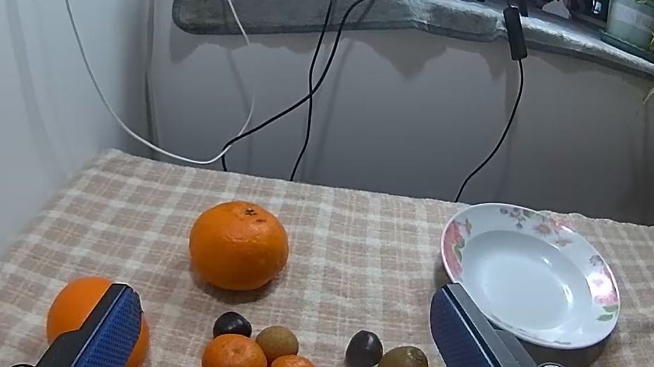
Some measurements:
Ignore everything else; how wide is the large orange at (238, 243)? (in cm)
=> 7.3cm.
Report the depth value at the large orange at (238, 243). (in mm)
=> 295mm.
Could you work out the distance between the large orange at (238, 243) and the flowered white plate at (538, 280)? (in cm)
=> 27.2cm.
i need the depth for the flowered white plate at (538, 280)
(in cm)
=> 33.3cm.
